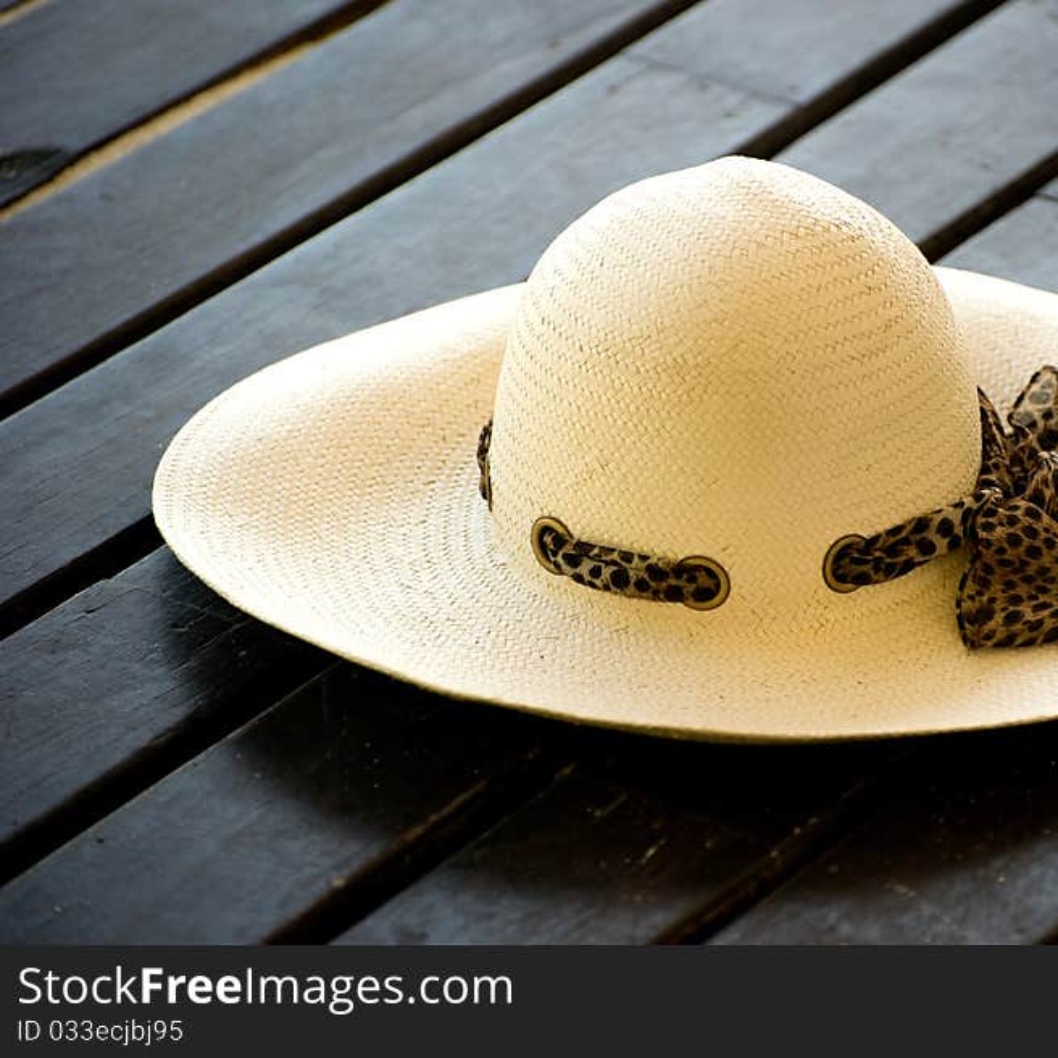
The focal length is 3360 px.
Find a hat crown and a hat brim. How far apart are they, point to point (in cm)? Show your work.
Hat crown: at (733, 381), depth ≈ 118.3 cm
Hat brim: at (476, 624), depth ≈ 122.6 cm
Gap across the image ≈ 12.8 cm
Depth gap = 122.6 - 118.3 = 4.3 cm
Distance = √(gap across the image² + depth gap²) = √(12.8² + 4.3²) = 13.5 cm
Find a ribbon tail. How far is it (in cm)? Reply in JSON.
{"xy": [1033, 583], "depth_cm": 123.1}
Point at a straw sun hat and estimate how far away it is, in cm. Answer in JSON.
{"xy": [750, 481], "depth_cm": 119.2}
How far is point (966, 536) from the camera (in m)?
1.239
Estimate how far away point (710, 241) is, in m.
1.194
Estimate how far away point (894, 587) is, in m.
1.230
